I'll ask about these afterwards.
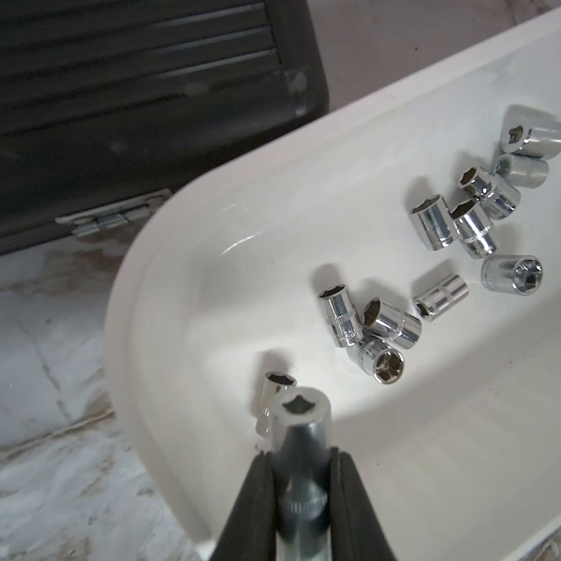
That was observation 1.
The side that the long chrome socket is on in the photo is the right.
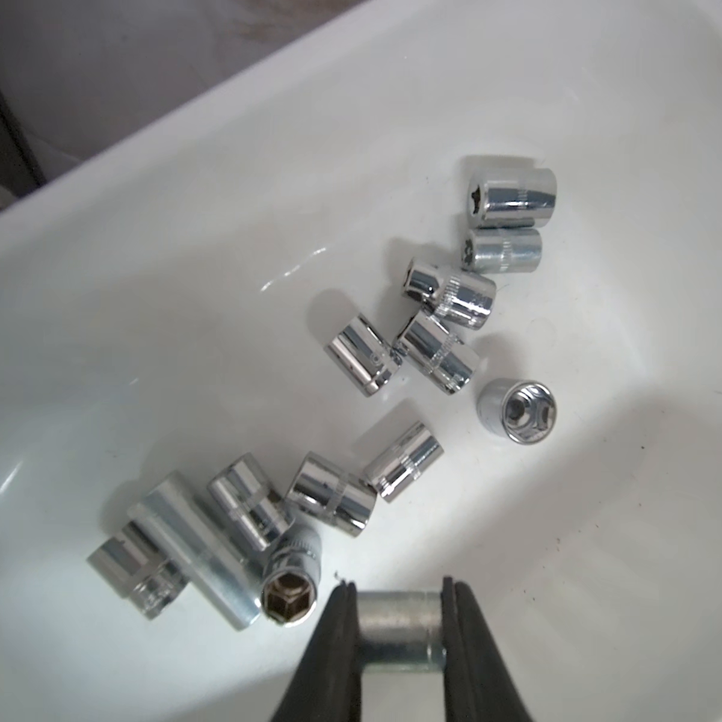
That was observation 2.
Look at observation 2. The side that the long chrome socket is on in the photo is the left.
